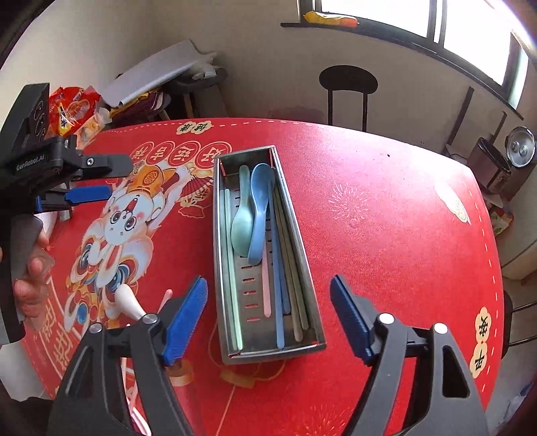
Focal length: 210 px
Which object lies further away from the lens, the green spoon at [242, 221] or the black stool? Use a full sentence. Between the black stool and the green spoon at [242, 221], the one that lies farther from the camera is the black stool.
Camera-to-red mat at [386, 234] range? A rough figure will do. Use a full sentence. From where the picture was taken, the red mat is about 26 cm away.
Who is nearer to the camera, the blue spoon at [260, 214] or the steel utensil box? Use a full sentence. Checking the blue spoon at [260, 214] against the steel utensil box, the one with less depth is the steel utensil box.
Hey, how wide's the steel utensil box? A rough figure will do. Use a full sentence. The real-world width of the steel utensil box is close to 10 cm.
